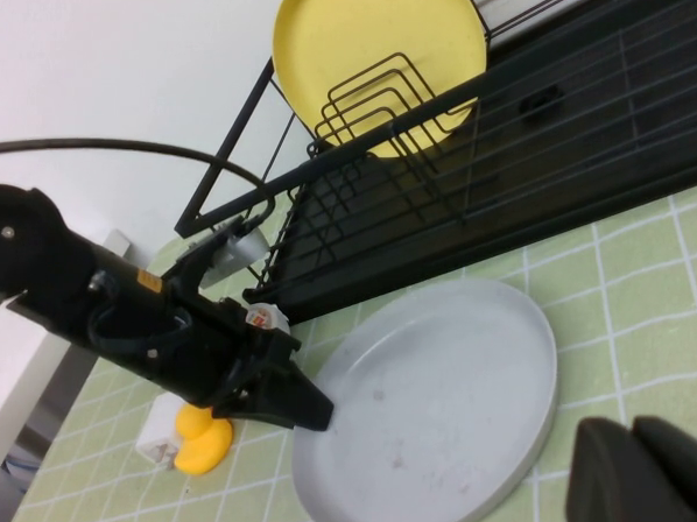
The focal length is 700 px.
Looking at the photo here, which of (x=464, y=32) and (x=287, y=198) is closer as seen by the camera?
(x=464, y=32)

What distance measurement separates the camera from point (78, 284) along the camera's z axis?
0.398 m

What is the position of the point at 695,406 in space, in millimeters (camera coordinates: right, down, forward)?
(175, 73, 360)

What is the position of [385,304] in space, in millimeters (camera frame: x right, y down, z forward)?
(30, 35, 566)

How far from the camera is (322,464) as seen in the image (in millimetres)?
486

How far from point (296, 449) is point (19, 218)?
0.236m

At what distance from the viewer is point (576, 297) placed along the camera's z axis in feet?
1.485

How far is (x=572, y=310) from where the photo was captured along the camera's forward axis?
17.58 inches

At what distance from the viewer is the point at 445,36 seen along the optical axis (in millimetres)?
613

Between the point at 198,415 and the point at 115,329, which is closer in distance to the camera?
the point at 115,329

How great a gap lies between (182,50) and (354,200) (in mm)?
290

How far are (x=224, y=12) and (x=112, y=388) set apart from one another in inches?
16.58

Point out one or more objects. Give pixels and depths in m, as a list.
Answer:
- rack (577, 173): 0.495 m

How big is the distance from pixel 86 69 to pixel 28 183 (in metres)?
0.224

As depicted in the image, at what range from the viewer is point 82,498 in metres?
0.646

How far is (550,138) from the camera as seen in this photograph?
0.556 metres

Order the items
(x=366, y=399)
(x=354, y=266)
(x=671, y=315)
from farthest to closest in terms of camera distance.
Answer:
(x=354, y=266) → (x=366, y=399) → (x=671, y=315)

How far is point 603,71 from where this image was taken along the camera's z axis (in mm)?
577
